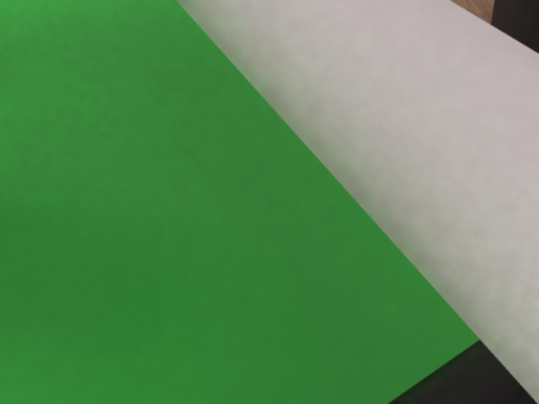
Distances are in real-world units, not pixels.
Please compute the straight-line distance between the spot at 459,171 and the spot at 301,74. 3 inches
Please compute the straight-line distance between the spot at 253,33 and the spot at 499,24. 88 inches
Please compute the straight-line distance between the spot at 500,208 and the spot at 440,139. 1 inch
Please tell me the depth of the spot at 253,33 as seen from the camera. 10 inches
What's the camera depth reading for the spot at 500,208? 7 inches
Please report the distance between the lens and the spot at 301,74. 9 inches
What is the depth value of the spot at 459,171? 7 inches
